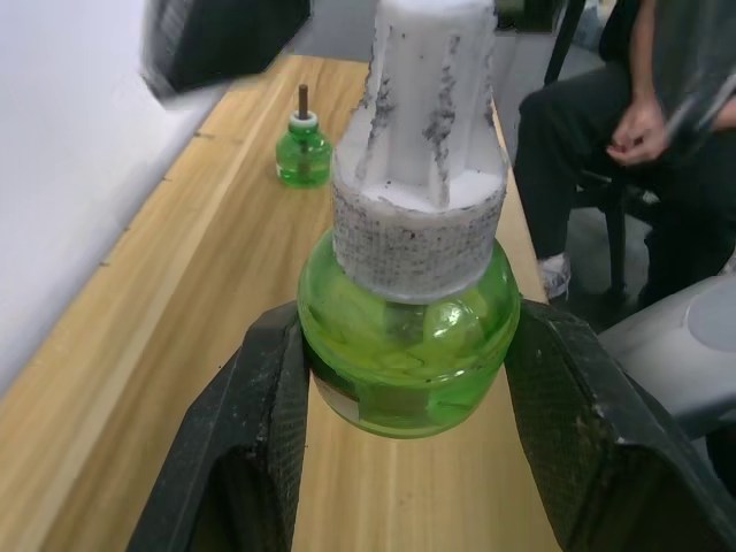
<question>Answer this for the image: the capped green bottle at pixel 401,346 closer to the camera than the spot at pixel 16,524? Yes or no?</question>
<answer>yes</answer>
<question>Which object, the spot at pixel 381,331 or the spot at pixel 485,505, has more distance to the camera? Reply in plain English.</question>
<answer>the spot at pixel 485,505</answer>
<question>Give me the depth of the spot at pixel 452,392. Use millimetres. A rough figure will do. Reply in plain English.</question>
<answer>I'd say 78 millimetres.</answer>
